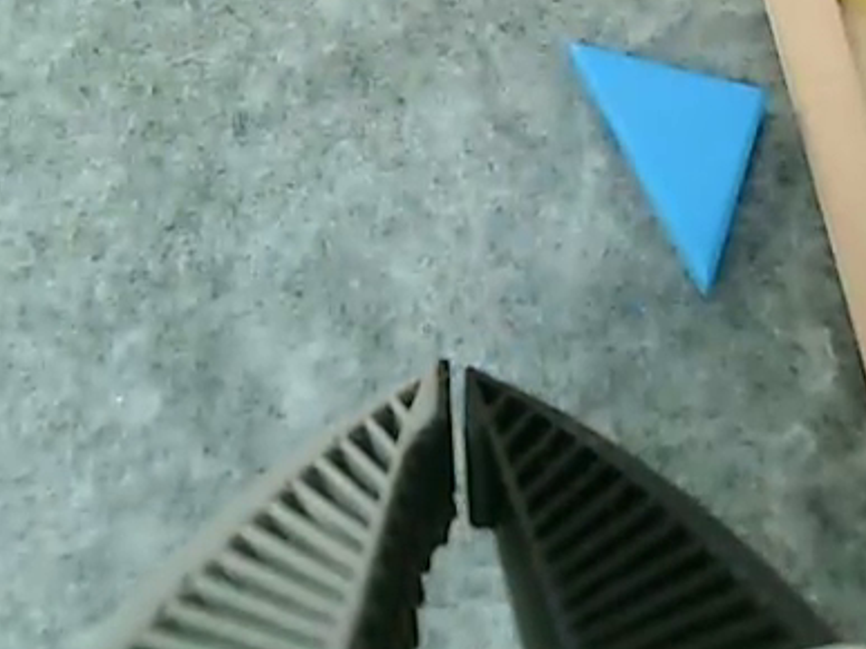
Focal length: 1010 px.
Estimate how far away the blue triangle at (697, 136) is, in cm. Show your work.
Real size ≈ 2.4 cm
Endpoints: (636, 170), (762, 100)
Size in the image = √((762 - 636)² + (170 - 100)²) = 144 px
Depth = focal length · real size / size in the image = 1010 · 2.4 / 144 = 16.8 cm
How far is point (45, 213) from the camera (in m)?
0.198
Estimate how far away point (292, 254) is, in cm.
18.6
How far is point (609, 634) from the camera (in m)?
0.086
